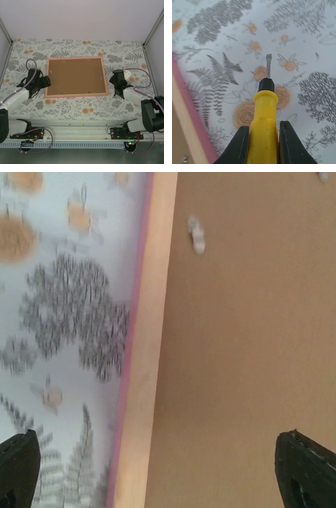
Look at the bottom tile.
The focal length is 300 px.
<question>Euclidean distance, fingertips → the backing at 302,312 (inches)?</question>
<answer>6.6</answer>
